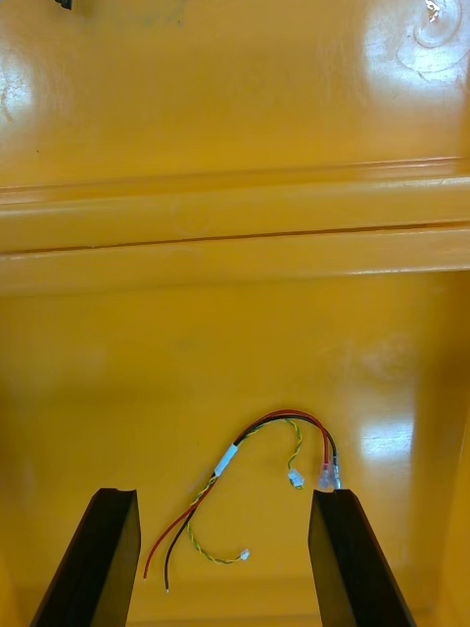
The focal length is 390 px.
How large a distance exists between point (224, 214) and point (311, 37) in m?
0.10

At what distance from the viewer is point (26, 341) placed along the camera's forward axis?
20.8cm

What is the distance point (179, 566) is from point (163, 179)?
252 mm

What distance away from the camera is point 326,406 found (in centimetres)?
22.3

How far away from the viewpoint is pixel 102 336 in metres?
0.21

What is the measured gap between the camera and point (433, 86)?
0.17 meters

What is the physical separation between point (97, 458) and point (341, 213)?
7.86 inches

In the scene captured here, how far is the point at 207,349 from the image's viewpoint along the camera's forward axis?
210mm

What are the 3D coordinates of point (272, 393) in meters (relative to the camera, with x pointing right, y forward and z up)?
(0.026, 0.220, -0.045)

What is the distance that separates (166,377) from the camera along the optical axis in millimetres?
216

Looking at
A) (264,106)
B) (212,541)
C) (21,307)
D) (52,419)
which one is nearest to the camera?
(264,106)

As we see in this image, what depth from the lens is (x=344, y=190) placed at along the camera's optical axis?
12.3 centimetres

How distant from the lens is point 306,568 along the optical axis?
26.6 centimetres

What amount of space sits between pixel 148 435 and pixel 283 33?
213mm

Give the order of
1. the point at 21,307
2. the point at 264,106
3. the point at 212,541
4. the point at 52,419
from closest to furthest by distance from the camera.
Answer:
the point at 264,106 < the point at 21,307 < the point at 52,419 < the point at 212,541

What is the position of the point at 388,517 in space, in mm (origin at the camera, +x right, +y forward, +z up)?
(107, 253, -135)

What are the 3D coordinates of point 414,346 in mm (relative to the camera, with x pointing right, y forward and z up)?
(103, 212, -18)

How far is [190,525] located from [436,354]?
18.6cm

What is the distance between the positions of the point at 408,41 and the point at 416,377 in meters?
0.17

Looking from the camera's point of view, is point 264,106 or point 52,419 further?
point 52,419

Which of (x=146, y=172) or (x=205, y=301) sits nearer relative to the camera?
(x=146, y=172)

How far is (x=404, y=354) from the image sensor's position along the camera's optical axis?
0.699ft

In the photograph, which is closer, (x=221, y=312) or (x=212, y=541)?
(x=221, y=312)
